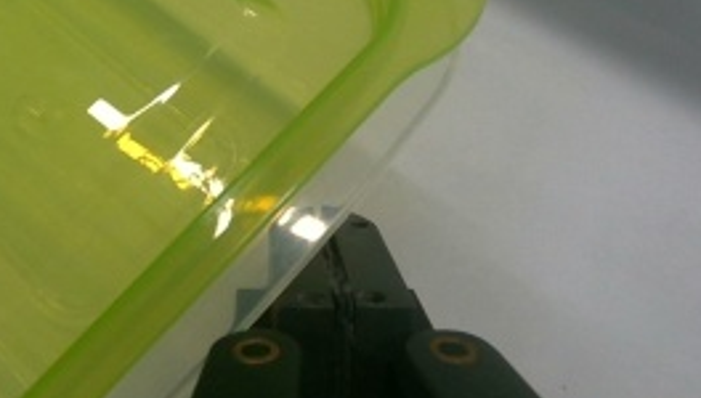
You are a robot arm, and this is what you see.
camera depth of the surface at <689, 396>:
12.2cm.
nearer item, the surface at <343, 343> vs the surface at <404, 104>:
The surface at <343, 343>.
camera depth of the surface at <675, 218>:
13.6cm.
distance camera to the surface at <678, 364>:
12.4cm.
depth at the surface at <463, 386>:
6.5cm.
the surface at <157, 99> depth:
12.9cm.
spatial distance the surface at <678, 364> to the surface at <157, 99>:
12.3cm.
